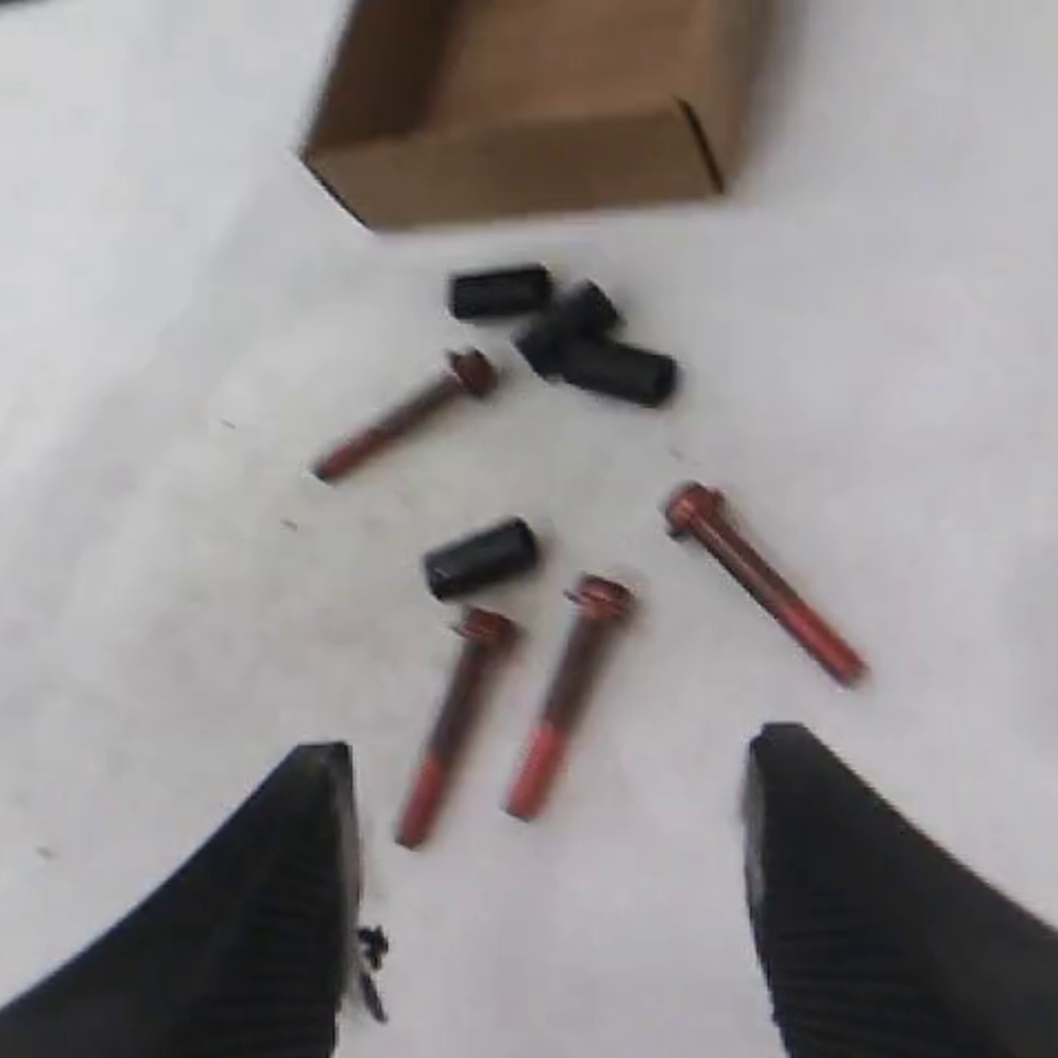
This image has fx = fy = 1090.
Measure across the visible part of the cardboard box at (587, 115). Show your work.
Real span ≈ 13.3 cm
Opposite edges: (316, 115), (744, 115)
Apparent span = 744 - 316 = 428 px
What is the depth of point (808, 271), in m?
0.310
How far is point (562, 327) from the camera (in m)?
0.315
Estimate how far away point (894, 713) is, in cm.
26.8
